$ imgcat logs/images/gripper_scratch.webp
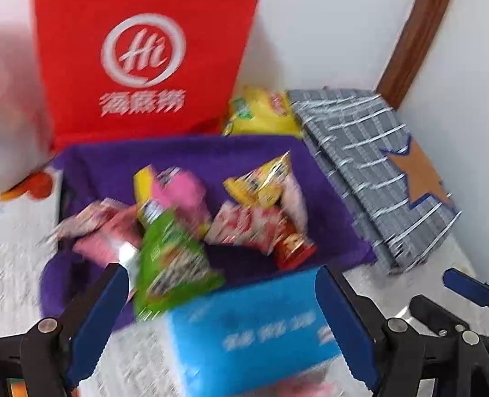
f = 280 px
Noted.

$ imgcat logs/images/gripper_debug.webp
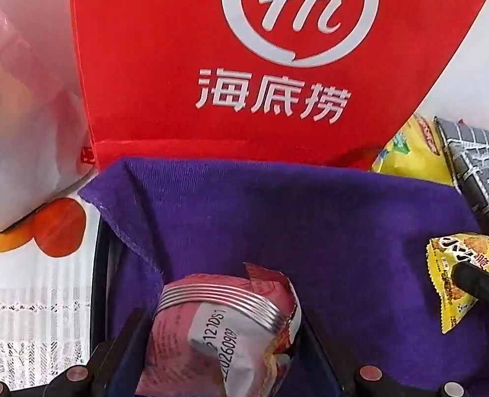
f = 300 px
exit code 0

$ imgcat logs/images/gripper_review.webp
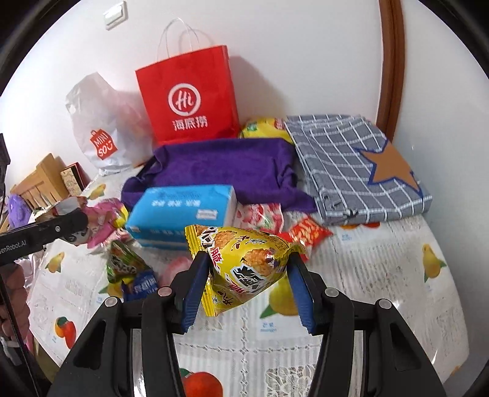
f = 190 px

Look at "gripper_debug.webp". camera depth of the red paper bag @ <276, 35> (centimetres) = 14.2
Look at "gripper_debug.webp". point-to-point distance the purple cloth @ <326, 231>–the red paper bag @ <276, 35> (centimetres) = 14.4
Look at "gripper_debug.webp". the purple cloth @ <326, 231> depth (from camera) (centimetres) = 22.3
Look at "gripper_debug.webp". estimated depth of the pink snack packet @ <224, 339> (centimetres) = 7.8
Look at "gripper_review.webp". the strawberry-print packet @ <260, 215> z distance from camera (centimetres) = 26.4
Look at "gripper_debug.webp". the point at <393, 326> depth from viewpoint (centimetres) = 18.5
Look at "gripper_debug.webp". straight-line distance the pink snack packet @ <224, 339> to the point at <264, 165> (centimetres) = 14.7
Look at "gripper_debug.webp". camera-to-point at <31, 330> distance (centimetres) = 13.4
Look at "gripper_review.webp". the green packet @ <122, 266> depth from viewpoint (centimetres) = 21.0
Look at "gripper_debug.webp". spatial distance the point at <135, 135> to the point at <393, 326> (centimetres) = 22.1
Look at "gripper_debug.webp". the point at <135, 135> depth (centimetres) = 17.8
